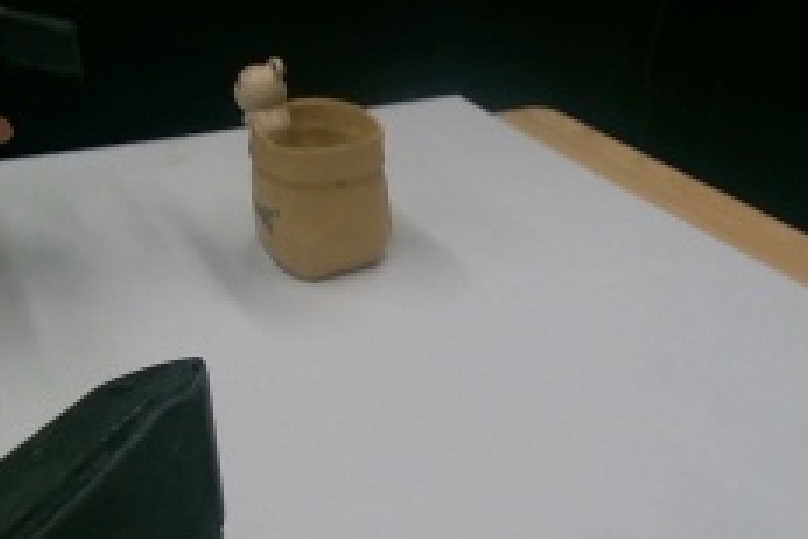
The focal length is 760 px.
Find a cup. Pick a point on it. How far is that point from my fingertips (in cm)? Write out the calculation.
Where the fingertips would meet: at (559, 380), depth ~ 11.2 cm
Cup: at (323, 211), depth ~ 39.8 cm
Ahead = object depth - fingertip depth = 39.8 - 11.2 = 28.6 cm
Right of the fingertips ~ -10.1 cm
Down from the fingertips ~ -7.1 cm
Straight-line distance = sqrt(ahead**2 + right**2 + down**2) = sqrt(28.6**2 + (-10.1)**2 + (-7.1)**2) = 31.2 cm
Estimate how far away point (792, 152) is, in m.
1.579
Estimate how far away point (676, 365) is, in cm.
37.7
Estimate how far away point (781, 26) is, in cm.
147.4
